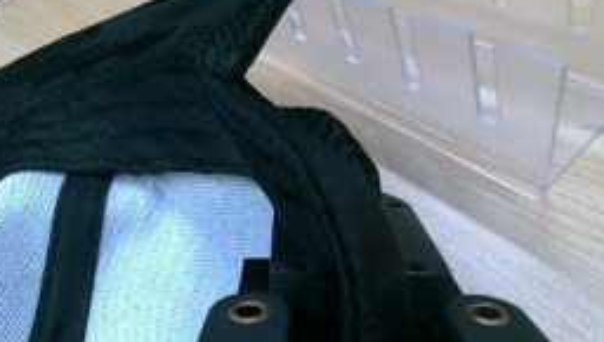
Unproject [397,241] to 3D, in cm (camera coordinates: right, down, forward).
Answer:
(1.7, 1.3, 9.3)

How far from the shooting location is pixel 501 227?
0.691 feet

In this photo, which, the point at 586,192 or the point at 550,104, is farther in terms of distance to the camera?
the point at 586,192

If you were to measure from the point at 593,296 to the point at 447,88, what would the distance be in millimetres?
98

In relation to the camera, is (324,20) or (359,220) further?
(324,20)

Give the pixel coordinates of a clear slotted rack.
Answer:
(494, 62)

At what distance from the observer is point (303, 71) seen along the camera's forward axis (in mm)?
307

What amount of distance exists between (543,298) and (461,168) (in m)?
0.070

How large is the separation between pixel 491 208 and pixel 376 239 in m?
0.151

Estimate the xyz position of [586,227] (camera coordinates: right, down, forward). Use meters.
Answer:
(0.112, 0.022, 0.201)

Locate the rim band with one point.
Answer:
(352,321)

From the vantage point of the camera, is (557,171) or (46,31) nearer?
(557,171)

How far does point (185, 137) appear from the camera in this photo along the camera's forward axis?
170 millimetres

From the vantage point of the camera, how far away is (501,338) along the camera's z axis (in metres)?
0.068

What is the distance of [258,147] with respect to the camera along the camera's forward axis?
120 mm

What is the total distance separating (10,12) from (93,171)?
0.377m

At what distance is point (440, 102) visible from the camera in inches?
8.99

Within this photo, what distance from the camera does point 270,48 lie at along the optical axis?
321 millimetres

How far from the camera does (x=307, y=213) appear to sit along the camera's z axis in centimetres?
9.2
